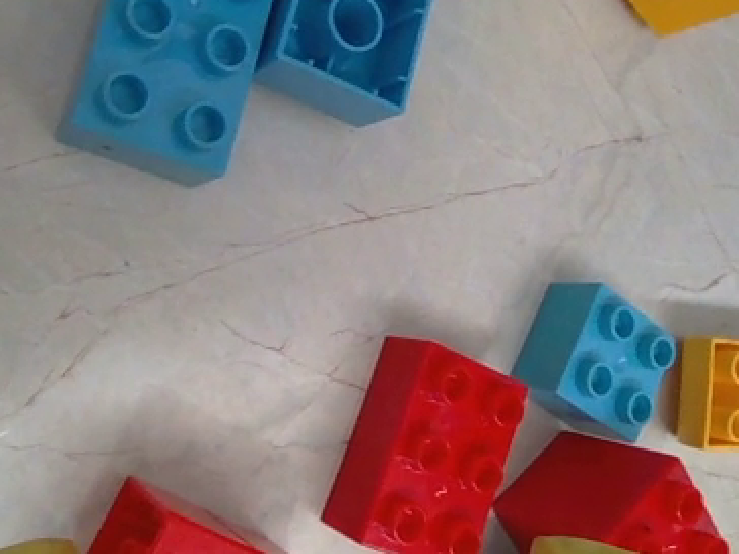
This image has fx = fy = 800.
Looking at the image, the glossy red brick located at x=419, y=475 is positioned relative to the small blue brick located at x=595, y=360 in this vertical direction: down.
Horizontally in the image, the glossy red brick located at x=419, y=475 is, relative to the small blue brick located at x=595, y=360, to the left.
